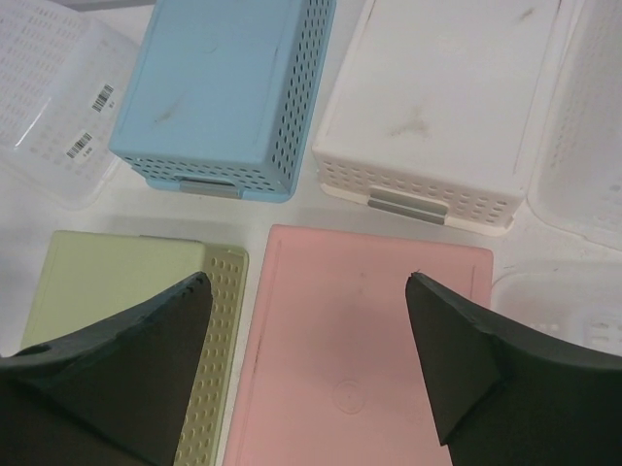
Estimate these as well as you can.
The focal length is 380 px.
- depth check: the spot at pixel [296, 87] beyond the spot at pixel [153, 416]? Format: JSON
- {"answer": true}
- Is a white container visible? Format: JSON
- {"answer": true}
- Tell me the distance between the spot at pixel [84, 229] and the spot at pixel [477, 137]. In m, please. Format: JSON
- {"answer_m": 0.487}
